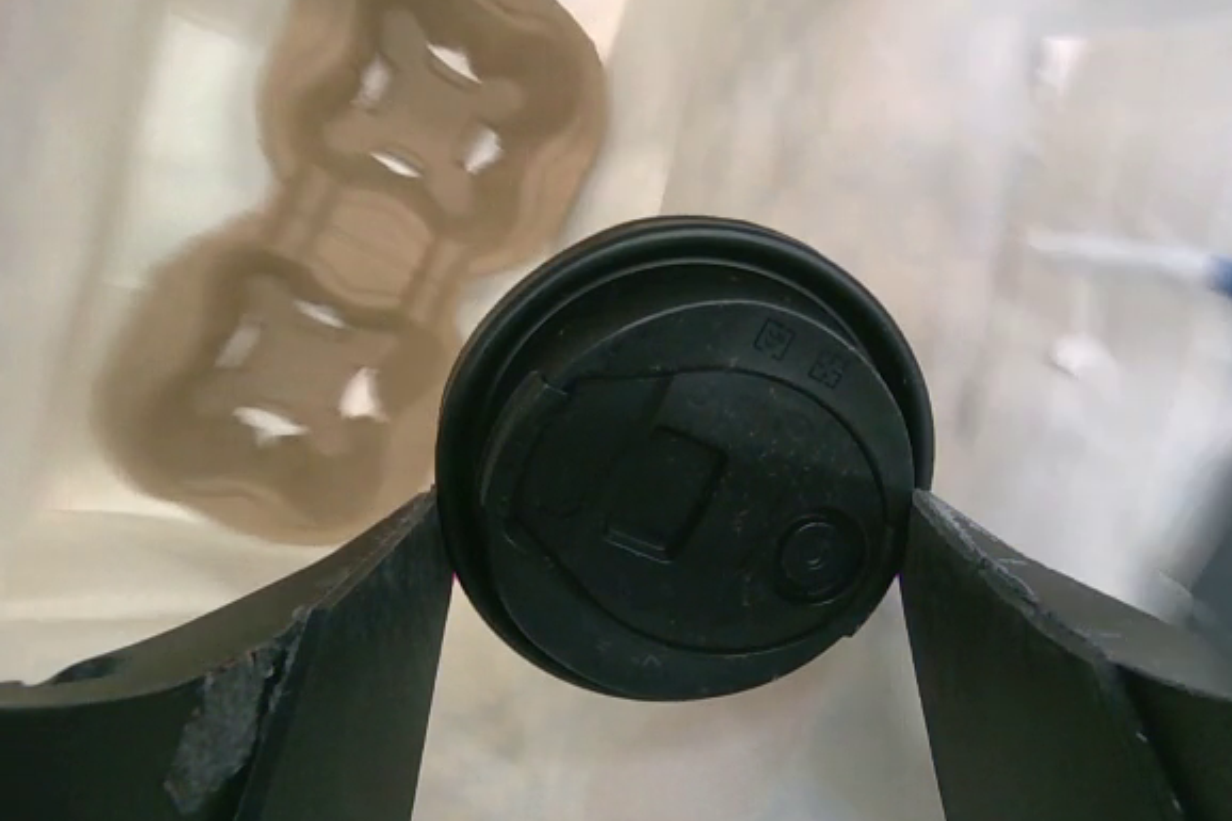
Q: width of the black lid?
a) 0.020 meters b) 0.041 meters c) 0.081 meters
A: c
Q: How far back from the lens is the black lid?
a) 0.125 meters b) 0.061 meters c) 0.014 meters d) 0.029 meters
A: a
